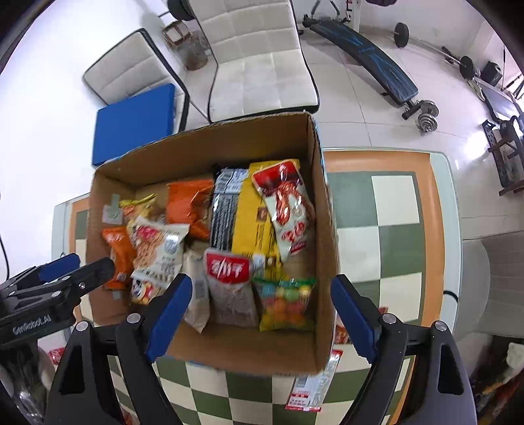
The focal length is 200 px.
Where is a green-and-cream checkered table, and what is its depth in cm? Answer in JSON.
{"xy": [386, 235], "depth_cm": 24.5}
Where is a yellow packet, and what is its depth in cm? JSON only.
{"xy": [252, 212], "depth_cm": 23.5}
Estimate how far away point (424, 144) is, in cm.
88.0
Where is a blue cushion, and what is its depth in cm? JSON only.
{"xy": [134, 121], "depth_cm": 66.1}
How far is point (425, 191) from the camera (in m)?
0.233
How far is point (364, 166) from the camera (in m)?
0.262
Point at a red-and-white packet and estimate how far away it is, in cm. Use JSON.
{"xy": [288, 206], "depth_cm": 22.2}
